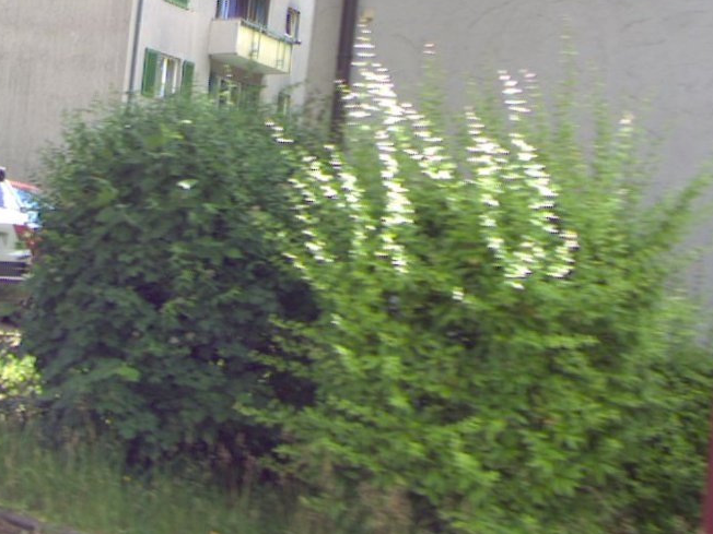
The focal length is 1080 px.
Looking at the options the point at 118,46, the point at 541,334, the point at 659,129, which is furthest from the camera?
the point at 118,46

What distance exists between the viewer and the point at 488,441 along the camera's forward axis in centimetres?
444

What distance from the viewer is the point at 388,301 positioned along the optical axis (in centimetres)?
475

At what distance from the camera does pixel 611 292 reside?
4.54 metres

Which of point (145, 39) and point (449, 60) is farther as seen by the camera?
point (145, 39)

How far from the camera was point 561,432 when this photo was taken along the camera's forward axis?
4.49m

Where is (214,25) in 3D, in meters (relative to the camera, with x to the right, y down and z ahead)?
(-4.28, -7.14, 32.90)

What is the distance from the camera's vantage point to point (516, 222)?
452 centimetres

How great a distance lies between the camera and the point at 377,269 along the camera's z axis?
4611 mm

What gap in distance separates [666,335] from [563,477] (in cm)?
70

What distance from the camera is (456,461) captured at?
441 cm

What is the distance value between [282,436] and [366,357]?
1.01 meters

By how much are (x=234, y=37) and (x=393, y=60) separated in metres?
25.5

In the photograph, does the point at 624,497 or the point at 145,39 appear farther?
the point at 145,39

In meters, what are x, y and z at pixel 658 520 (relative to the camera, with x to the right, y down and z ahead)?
(1.46, 1.22, 5.96)

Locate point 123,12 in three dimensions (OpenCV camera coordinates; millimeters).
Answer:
(-6459, -6879, 29525)

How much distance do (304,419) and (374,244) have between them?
0.93 metres

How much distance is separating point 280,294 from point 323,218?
438mm

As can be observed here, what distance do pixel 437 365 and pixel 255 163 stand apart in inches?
64.6

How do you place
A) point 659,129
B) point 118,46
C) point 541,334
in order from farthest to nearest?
point 118,46
point 659,129
point 541,334

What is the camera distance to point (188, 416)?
204 inches

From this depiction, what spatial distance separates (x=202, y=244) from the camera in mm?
5169

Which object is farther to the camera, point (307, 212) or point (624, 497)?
point (624, 497)
